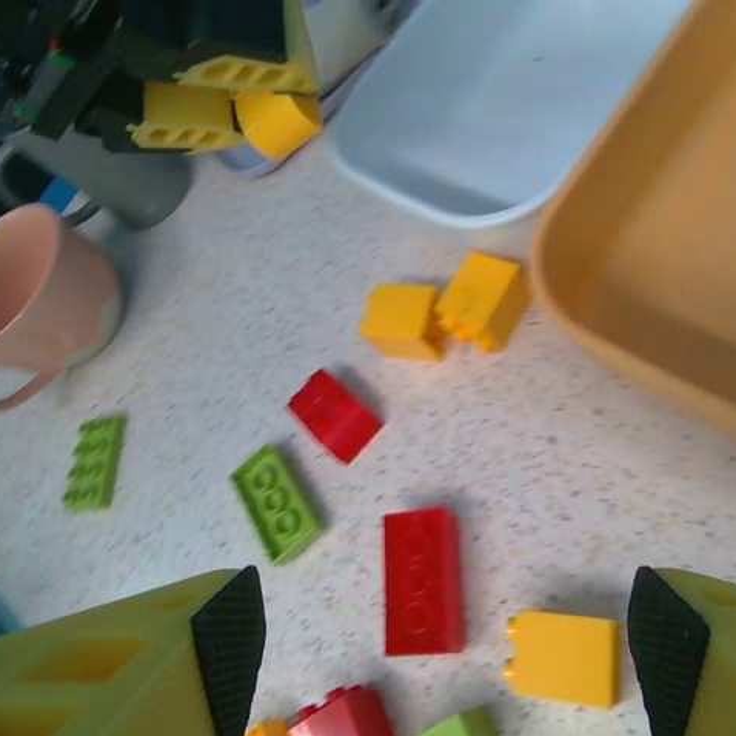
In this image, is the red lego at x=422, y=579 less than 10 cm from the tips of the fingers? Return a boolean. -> False
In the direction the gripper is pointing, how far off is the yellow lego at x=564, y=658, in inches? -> 3.6 in
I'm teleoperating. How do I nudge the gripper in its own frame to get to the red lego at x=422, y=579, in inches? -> Left 0.3 in, then down 5.2 in, then forward 5.4 in
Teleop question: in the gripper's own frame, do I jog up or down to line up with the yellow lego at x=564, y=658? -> Down
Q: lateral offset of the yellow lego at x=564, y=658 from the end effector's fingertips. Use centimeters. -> Right 4.7 cm
